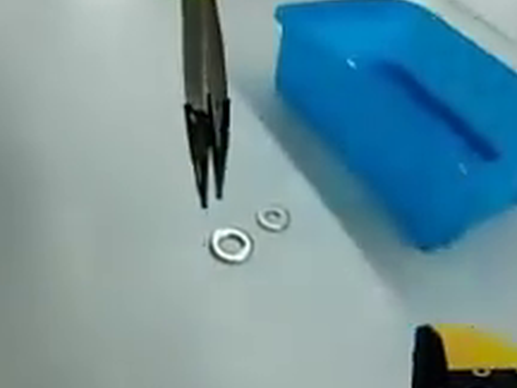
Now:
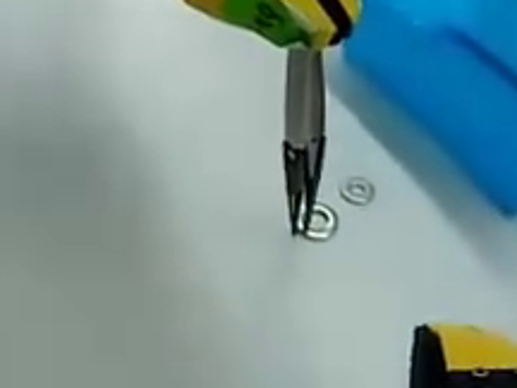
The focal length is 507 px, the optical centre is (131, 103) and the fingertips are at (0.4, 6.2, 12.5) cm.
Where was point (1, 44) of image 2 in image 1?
out of view
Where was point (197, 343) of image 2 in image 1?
[112, 350]
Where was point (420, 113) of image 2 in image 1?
[344, 146]
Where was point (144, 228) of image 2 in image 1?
[68, 237]
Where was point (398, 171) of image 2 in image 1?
[316, 201]
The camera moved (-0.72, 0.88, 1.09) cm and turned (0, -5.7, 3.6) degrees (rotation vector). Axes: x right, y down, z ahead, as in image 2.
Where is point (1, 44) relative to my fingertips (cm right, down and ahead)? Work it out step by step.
In image 1: out of view, so can't triangulate
Depth ≈ 34.9 cm
Right of the camera ≈ -9.2 cm
Down from the camera ≈ -4.2 cm
From the fingertips = (right, down, depth) − fingertips = (-9.2, -4.2, 34.9) − (0.4, 6.2, 12.5) = (-9.6, -10.4, 22.4) cm
If I closed now, would that point be between the fingertips? no
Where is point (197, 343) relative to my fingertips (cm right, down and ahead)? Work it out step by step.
In image 1: (112, 350)
Lens distortion: too large to triangulate
Depth ≈ 15.7 cm
Right of the camera ≈ 2.2 cm
Down from the camera ≈ 8.1 cm
From the fingertips = (right, down, depth) − fingertips = (2.2, 8.1, 15.7) − (0.4, 6.2, 12.5) = (1.8, 1.9, 3.2) cm
If I closed now, would that point be between the fingertips? no
